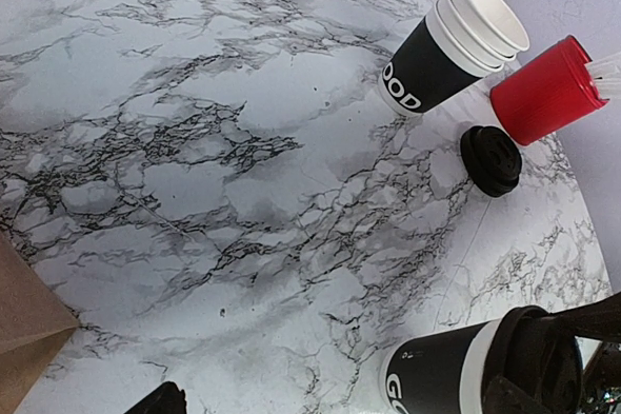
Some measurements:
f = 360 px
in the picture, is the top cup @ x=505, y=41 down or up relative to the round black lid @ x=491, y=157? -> up
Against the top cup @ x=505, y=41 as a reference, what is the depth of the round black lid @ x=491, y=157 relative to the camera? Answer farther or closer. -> farther
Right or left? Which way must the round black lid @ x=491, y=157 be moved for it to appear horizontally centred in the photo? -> left
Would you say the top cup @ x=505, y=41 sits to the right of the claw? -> yes
